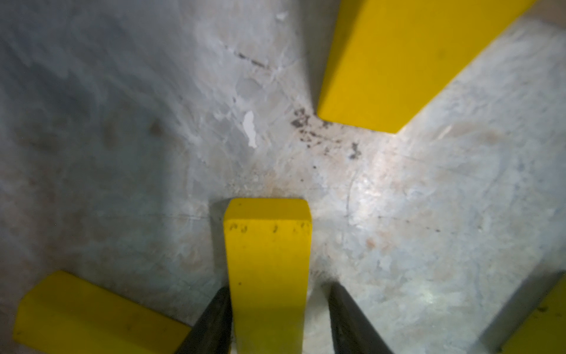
From the yellow block near (266, 261), how far is the spot at pixel (108, 332)?
8.1 centimeters
How far is the spot at pixel (217, 289) from me, looking through this camera?
9.7 centimeters
For this image, is the spot at pixel (173, 93) less than 8 centimeters away from the camera? Return a boolean.
true
Estimate the camera's range to the yellow block near (266, 261).
6.9 centimeters
what depth is the spot at pixel (46, 101) at
6.7 centimeters
